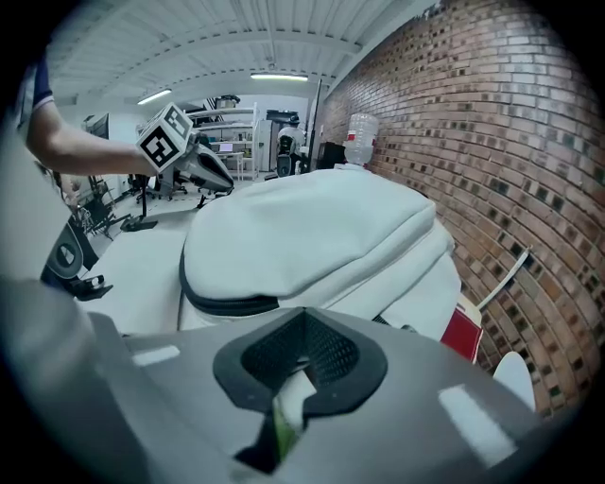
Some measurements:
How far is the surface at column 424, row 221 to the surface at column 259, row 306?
about 179 mm
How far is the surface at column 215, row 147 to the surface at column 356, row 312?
about 4175 mm
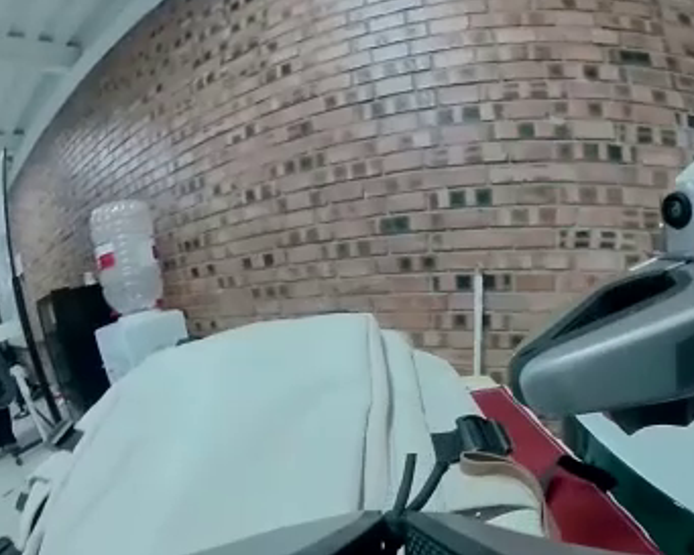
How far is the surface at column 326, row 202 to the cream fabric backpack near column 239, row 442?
about 931 mm
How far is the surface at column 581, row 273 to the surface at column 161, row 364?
about 952 mm
